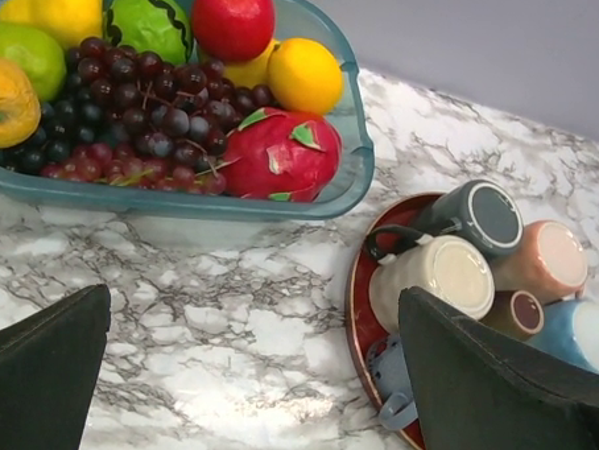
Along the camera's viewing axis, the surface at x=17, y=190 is 335 millimetres out.
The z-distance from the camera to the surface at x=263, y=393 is 441 millimetres.
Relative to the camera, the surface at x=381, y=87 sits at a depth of 663 millimetres.
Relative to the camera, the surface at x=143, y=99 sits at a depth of 399 millimetres.
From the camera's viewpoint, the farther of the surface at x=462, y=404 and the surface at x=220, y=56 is the surface at x=220, y=56.
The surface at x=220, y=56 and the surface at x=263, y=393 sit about 307 millimetres from each other.
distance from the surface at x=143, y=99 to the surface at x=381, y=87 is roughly 356 millimetres
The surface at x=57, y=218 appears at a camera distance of 419 millimetres.
